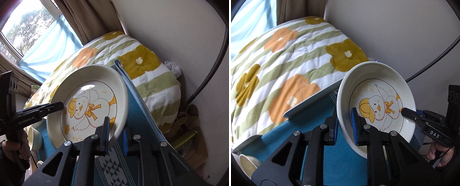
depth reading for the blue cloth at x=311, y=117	16.7 cm.
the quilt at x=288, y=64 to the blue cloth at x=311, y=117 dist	38.3 cm.
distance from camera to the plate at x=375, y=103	14.6 cm.
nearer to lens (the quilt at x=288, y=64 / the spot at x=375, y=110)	The spot at x=375, y=110.
